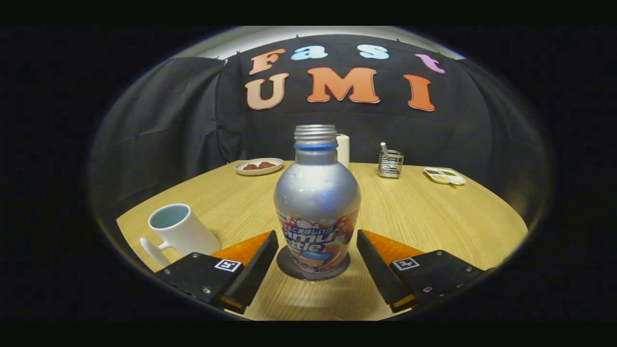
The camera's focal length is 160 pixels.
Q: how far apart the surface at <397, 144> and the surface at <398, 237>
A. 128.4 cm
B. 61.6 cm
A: B. 61.6 cm
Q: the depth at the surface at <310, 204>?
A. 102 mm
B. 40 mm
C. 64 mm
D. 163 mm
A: A. 102 mm
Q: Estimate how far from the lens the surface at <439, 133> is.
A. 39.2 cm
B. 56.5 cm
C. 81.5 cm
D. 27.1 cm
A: B. 56.5 cm
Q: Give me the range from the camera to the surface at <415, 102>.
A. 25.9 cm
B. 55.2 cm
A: B. 55.2 cm
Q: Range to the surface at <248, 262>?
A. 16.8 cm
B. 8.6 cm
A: B. 8.6 cm
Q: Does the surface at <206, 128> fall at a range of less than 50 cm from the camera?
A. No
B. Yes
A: A. No
